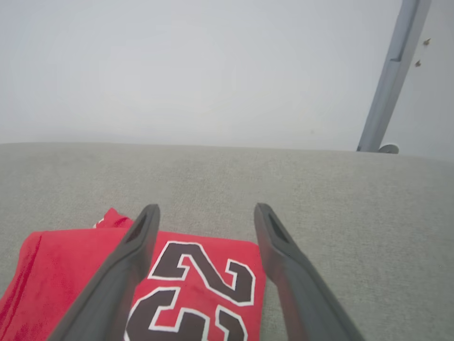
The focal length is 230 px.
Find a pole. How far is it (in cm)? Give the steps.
Location: (390, 75)
Edge pixels: (381, 71), (405, 78)
Size in pixels = √((405 - 381)² + (78 - 71)²) = 25 px
True size ≈ 4.9 cm
Distance from the camera = focal length × true size / size in pixels = 230 × 4.9 / 25 = 45.1 cm
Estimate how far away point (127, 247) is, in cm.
7.9
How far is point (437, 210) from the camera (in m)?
0.26
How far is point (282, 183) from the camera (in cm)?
31.5
